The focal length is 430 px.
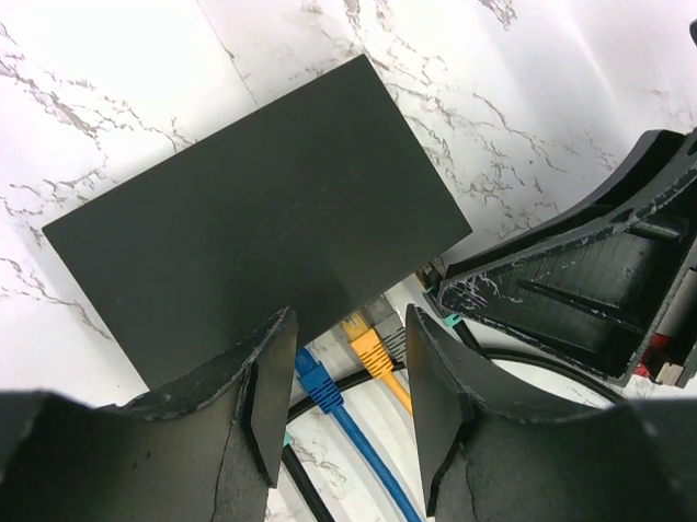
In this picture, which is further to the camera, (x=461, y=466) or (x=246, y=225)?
(x=246, y=225)

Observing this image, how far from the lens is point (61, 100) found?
19.9 centimetres

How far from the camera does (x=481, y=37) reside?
0.24 meters

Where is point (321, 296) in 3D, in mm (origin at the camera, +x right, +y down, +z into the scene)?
(-12, 16, 191)

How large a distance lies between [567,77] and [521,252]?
0.13 metres

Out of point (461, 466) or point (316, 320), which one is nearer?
point (461, 466)

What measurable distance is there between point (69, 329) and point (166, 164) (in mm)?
88

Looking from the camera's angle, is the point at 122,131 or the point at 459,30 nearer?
the point at 122,131

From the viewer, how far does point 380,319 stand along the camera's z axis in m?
0.20

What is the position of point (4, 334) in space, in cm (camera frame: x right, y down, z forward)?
(-15.2, 3.2, 18.9)

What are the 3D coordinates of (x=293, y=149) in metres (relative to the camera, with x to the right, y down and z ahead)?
(-0.025, -0.050, 0.192)

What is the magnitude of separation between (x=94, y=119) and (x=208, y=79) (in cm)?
5.6

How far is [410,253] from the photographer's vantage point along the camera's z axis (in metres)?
0.20

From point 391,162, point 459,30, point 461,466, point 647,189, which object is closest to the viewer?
point 461,466

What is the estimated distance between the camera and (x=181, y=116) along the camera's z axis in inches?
8.19

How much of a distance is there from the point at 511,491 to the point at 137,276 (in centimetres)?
16.4

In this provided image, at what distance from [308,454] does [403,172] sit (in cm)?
14.5

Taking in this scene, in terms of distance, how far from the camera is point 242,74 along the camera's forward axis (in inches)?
8.44

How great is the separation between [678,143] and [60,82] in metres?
0.28

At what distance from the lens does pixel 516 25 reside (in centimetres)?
24.5

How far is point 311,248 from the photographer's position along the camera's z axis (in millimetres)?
191

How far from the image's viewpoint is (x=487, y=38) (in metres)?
0.24

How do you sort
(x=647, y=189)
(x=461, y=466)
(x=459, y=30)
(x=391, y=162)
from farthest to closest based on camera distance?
(x=459, y=30) > (x=391, y=162) > (x=647, y=189) > (x=461, y=466)
